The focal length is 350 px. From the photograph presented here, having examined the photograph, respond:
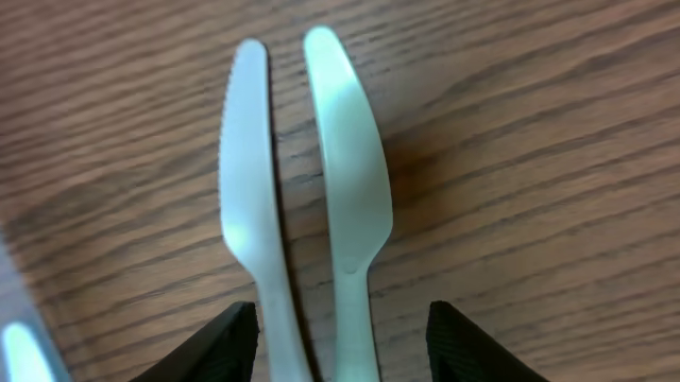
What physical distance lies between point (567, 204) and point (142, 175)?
152 millimetres

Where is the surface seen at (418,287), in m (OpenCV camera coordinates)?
(0.030, 0.036, 0.127)

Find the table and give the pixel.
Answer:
(531,159)

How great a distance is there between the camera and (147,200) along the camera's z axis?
0.420 feet

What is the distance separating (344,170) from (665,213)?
4.37 inches

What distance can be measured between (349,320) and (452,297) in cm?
3.9

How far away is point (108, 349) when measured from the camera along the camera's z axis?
5.48 inches

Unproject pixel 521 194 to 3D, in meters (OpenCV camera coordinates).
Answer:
(0.064, 0.002, 0.119)

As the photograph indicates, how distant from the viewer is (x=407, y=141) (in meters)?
0.119

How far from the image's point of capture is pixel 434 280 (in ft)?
0.413

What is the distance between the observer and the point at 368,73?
0.381 feet

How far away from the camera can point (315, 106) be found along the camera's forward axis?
116 millimetres

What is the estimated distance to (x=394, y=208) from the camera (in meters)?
0.123

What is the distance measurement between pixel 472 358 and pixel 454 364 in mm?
12

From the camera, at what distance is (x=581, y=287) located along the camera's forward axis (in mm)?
123
